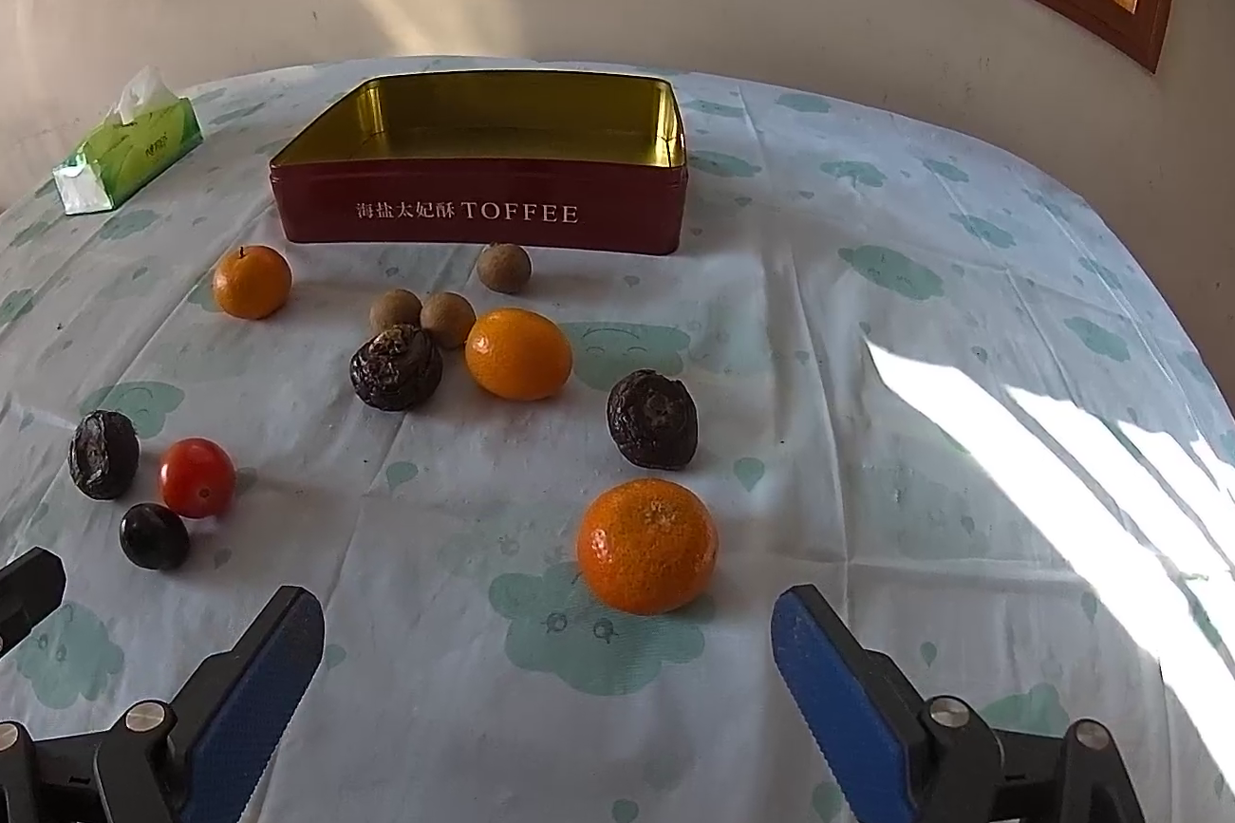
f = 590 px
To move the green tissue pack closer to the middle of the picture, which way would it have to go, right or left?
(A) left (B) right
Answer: (B)
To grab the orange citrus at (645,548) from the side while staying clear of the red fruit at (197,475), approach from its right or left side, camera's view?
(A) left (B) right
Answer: (B)
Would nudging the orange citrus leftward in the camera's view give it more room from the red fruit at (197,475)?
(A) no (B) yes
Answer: (A)
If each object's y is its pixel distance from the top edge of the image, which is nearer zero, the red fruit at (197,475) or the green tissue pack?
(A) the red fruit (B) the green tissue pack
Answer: (B)
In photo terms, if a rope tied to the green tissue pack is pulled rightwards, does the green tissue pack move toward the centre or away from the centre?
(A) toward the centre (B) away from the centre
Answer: (A)
